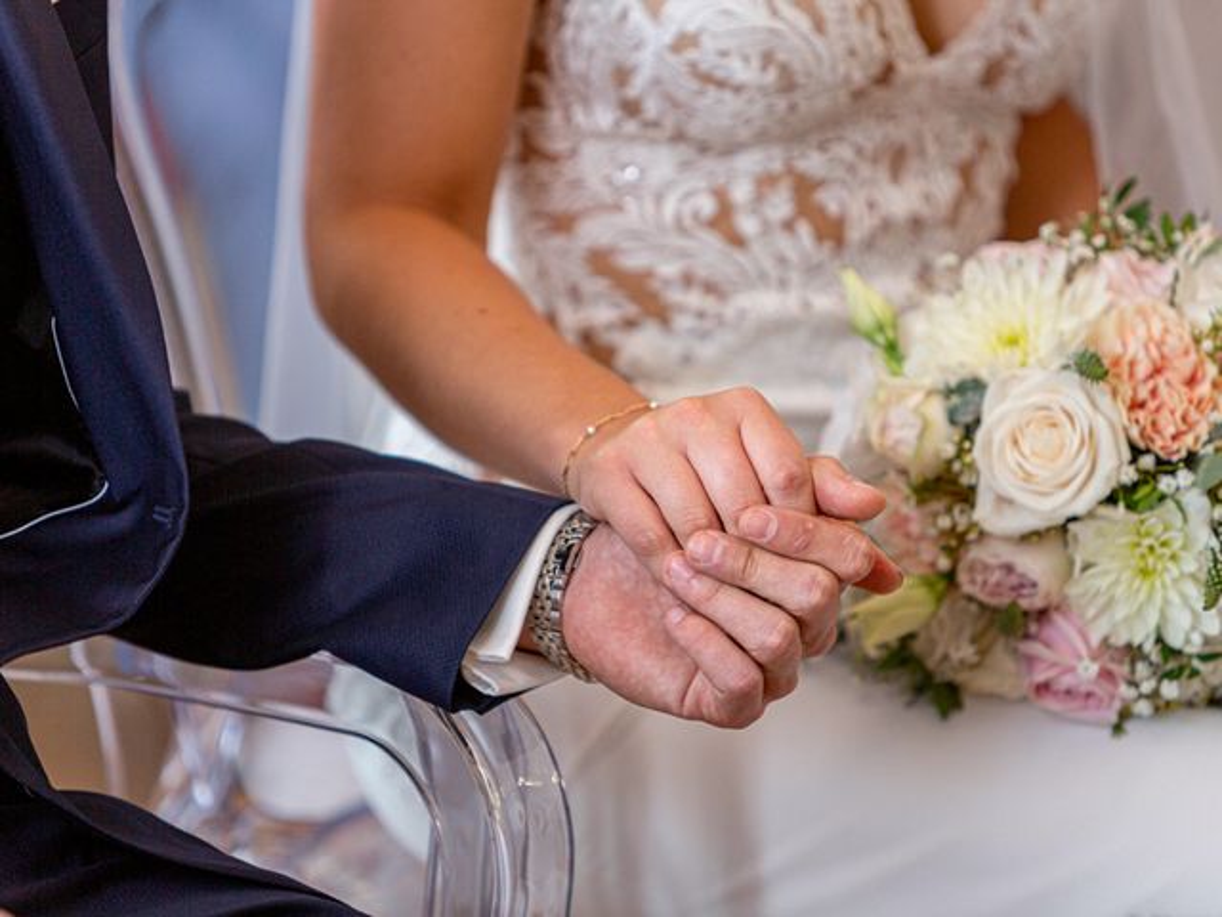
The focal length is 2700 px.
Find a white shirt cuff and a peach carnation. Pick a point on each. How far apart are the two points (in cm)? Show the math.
White shirt cuff: at (508, 623), depth ≈ 127.2 cm
Peach carnation: at (1158, 377), depth ≈ 139.5 cm
Offset in the image plane ≈ 35.1 cm
Depth offset = 139.5 - 127.2 = 12.3 cm
Total distance = √(offset in the image plane² + depth offset²) = √(35.1² + 12.3²) = 37.2 cm
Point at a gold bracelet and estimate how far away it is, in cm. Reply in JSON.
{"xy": [594, 432], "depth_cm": 134.7}
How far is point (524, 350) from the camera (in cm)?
144.1
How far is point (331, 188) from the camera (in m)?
1.605
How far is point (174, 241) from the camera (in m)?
1.832
